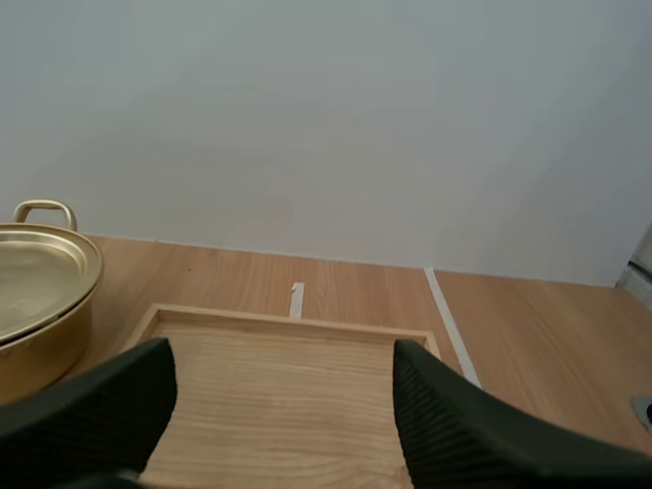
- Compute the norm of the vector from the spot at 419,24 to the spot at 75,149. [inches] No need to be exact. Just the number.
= 15
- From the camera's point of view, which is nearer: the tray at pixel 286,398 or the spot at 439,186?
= tray at pixel 286,398
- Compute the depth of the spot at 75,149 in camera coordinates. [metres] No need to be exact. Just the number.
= 0.44
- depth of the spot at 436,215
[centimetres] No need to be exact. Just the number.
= 47
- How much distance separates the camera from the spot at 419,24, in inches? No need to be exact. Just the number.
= 15
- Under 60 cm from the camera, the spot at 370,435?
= yes
